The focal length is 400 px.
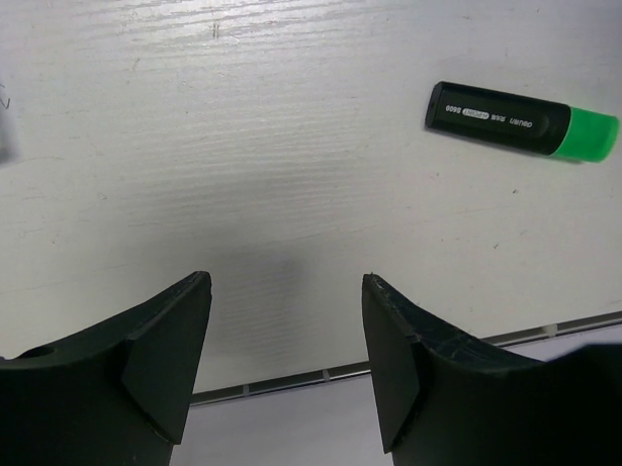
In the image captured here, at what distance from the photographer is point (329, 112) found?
0.205 metres

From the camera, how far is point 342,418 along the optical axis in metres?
0.273

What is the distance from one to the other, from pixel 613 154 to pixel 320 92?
183 millimetres

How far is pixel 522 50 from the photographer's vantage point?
212 mm

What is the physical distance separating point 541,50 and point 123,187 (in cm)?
23.1

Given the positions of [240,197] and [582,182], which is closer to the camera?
[240,197]

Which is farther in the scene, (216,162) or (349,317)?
(349,317)

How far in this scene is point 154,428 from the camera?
93 mm

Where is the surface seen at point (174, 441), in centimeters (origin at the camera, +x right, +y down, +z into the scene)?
(-3.9, 5.9, 10.9)

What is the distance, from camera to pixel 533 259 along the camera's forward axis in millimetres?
258

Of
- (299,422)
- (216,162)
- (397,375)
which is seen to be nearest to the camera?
(397,375)

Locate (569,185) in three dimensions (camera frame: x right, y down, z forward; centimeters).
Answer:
(15.7, -2.9, 24.4)

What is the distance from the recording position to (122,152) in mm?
195

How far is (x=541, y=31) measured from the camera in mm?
210

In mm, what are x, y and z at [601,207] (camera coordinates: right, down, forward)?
(183, -16, 253)

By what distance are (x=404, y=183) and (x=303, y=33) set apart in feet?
0.310

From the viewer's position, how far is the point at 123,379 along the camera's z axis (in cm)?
7.7

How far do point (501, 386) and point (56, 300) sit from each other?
0.771 feet

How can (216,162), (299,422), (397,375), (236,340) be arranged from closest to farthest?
1. (397,375)
2. (216,162)
3. (236,340)
4. (299,422)

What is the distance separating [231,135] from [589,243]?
23.6 cm

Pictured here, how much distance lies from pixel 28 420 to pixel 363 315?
0.108 m

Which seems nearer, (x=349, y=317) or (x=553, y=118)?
(x=553, y=118)

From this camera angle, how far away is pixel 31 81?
17.8 centimetres
